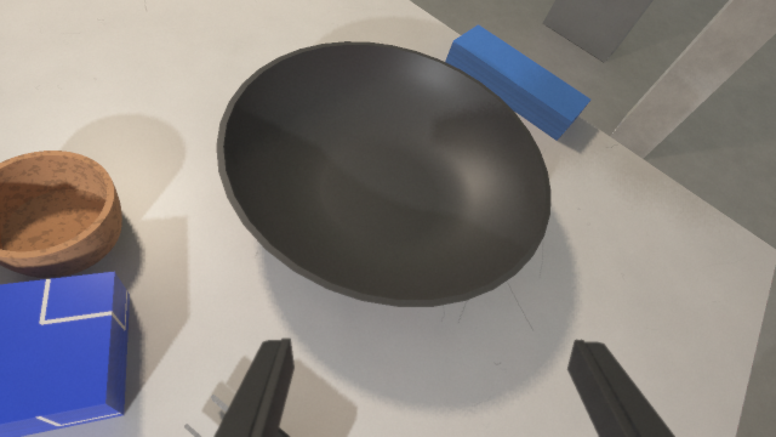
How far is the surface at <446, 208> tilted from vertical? 88°
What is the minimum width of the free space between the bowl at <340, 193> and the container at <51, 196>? 1.8 inches
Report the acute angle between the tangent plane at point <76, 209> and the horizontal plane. 0°
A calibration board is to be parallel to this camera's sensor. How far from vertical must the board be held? 54°
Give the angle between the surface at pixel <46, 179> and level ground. 82°
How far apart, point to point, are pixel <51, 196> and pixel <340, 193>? 5.4 inches
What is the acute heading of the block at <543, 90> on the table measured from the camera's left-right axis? 40°
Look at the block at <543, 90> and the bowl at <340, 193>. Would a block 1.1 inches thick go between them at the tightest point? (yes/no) Yes
